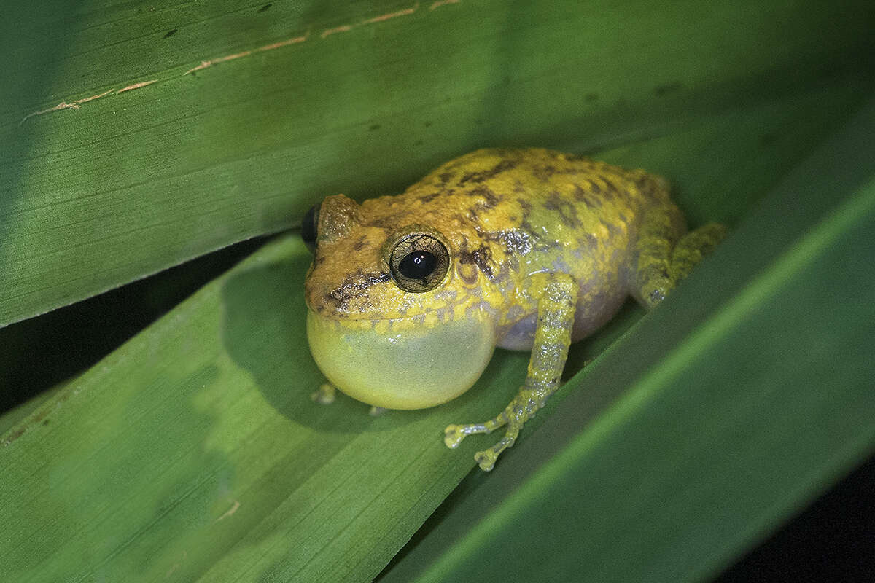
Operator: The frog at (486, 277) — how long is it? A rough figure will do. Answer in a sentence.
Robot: It's 1 in long.
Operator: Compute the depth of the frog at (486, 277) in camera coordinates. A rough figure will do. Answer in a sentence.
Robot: The camera is 3 in from the frog at (486, 277).
